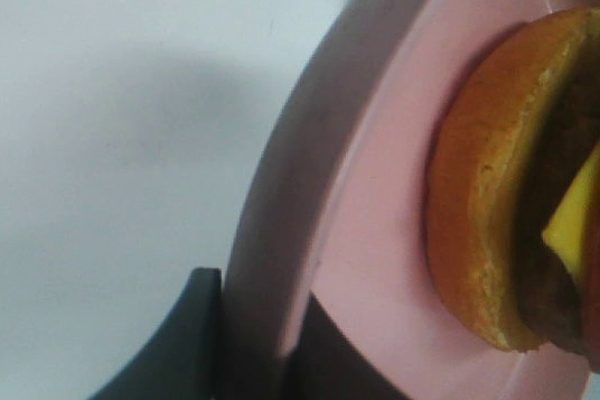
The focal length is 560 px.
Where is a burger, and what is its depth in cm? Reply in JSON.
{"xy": [489, 207], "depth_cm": 13.6}
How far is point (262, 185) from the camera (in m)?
0.09
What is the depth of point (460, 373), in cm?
17.4
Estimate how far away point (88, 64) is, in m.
0.28
